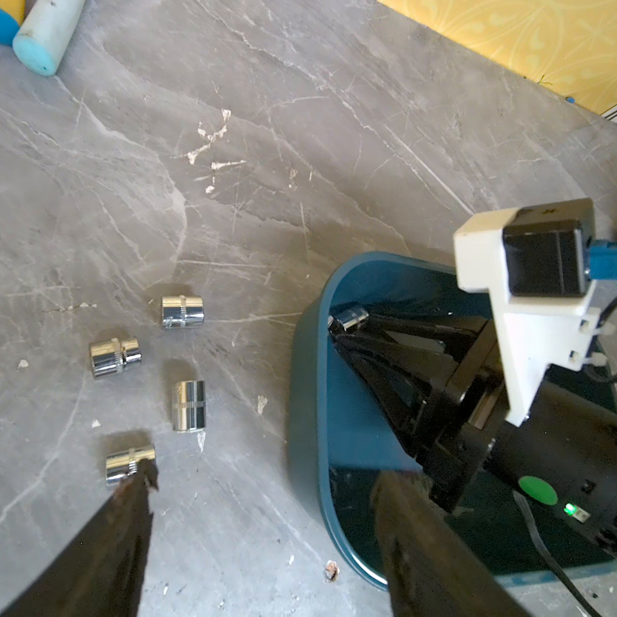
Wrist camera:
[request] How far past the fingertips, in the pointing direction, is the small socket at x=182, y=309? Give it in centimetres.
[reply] 12.0
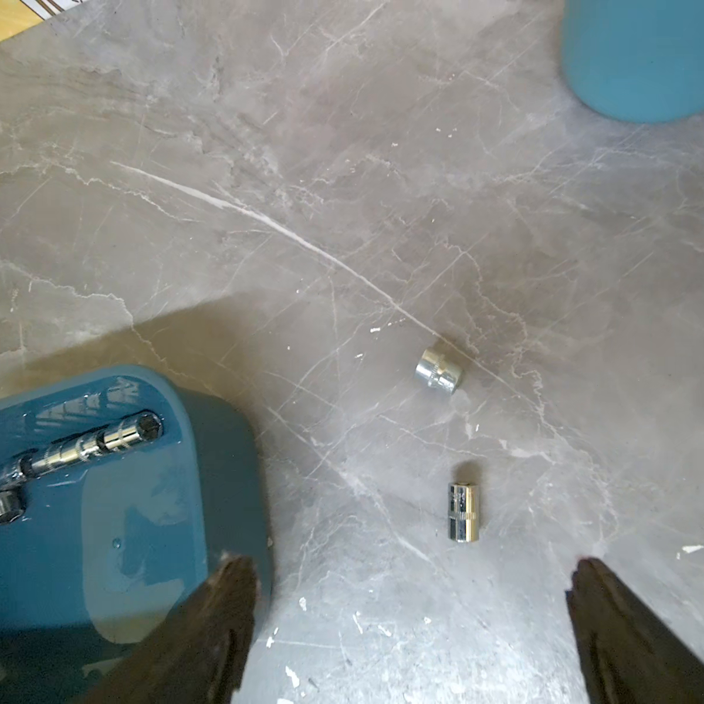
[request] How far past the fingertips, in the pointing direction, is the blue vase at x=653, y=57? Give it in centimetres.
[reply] 15.9
